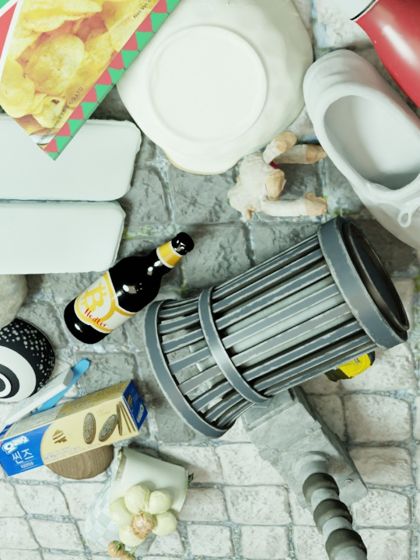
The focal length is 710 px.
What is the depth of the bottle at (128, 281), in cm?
81.0
